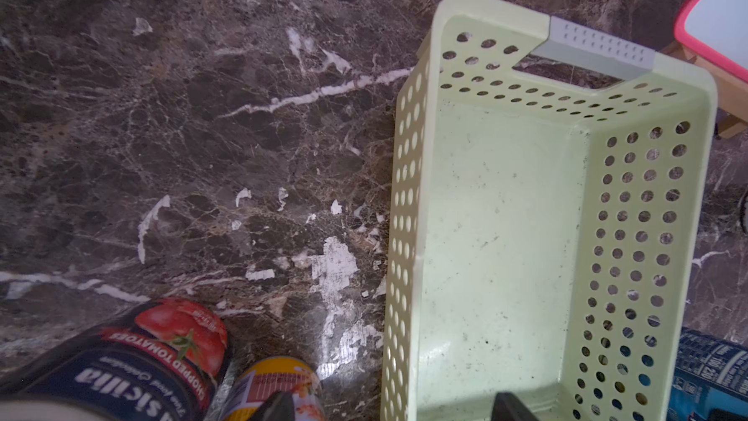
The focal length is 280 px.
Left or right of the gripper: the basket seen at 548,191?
Going by the photo, right.
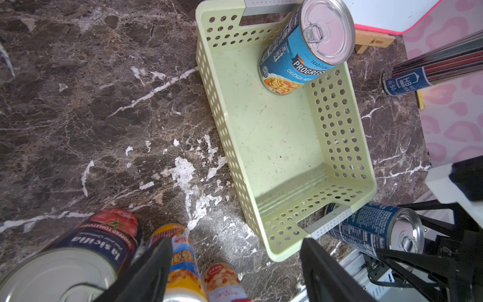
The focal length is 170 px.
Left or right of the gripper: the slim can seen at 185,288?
Going by the photo, left.
